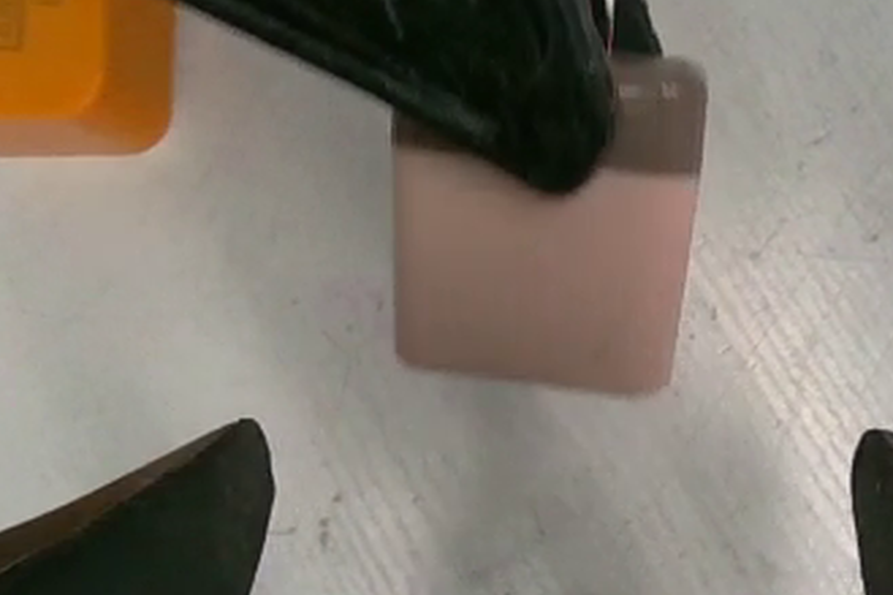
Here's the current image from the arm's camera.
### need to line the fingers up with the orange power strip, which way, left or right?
left

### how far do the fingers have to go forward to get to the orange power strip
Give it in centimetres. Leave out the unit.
9.6

